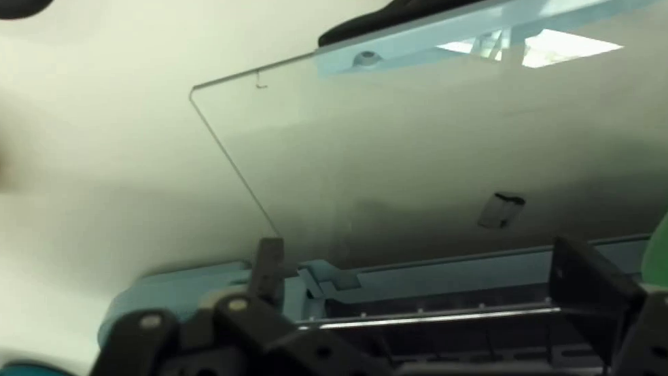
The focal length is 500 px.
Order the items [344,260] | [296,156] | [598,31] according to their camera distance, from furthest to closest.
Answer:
[344,260] → [296,156] → [598,31]

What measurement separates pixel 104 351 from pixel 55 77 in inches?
7.87

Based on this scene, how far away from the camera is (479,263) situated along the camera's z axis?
0.830ft

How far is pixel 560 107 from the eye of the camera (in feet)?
0.76

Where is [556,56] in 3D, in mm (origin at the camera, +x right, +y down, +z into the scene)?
(93, -55, 213)

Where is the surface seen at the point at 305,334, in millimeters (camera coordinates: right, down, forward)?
(-6, 29, 97)

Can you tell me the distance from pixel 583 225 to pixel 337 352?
23.3 cm

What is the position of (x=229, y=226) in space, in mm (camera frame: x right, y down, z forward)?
(-66, 24, 314)

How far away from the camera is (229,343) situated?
108mm

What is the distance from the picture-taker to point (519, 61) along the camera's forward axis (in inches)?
8.51

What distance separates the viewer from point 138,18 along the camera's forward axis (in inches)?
8.74

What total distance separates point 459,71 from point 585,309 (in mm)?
119

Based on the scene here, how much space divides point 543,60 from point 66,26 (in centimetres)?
21.4

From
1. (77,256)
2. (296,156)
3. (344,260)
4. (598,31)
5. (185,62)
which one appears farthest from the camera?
(77,256)

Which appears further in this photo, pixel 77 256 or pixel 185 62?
pixel 77 256

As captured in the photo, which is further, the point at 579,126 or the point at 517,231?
the point at 517,231

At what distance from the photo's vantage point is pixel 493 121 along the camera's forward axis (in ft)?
0.78

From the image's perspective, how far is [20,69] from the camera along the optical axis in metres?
0.25

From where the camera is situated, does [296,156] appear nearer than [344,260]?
Yes

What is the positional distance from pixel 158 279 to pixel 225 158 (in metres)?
0.12

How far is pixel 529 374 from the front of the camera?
0.10 meters

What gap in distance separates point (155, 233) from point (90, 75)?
0.12 meters

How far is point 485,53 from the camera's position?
0.21m
